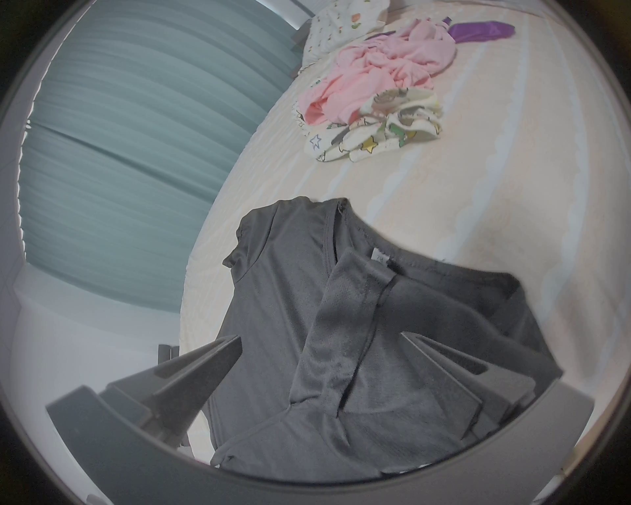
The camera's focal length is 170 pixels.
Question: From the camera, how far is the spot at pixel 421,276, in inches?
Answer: 4.3

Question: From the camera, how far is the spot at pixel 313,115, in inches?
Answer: 9.1

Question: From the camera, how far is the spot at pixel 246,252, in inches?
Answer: 12.4

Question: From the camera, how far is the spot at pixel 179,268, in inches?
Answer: 62.7

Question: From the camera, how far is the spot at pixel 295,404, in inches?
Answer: 5.5

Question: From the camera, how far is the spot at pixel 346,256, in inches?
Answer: 5.7

